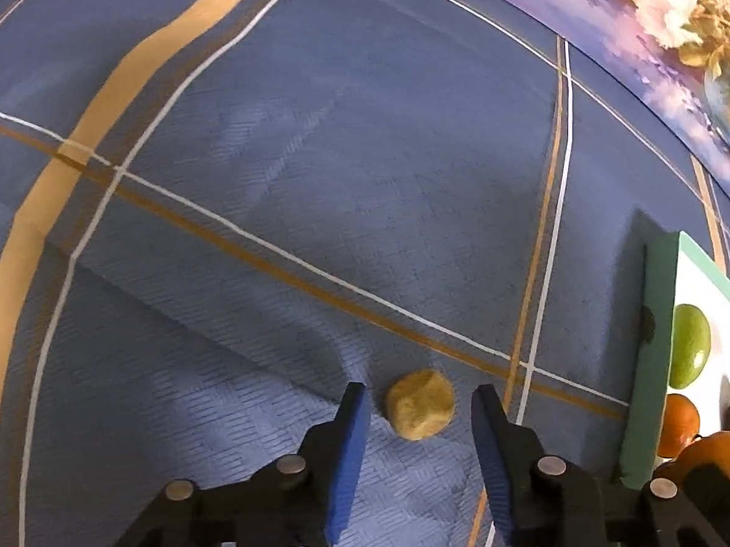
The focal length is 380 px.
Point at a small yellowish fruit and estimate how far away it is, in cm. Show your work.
Position in the image: (419, 404)
Opposite edges: (388, 421), (453, 388)
Size in pixels = √((453 − 388)² + (421 − 388)²) = 73 px
Real size ≈ 2.6 cm
Depth = focal length × real size ÷ size in pixels = 380 × 2.6 ÷ 73 = 13.5 cm
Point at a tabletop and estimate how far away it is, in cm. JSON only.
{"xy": [288, 169], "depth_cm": 14.4}
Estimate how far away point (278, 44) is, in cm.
15.5
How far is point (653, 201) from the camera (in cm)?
24.4
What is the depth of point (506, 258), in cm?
17.6
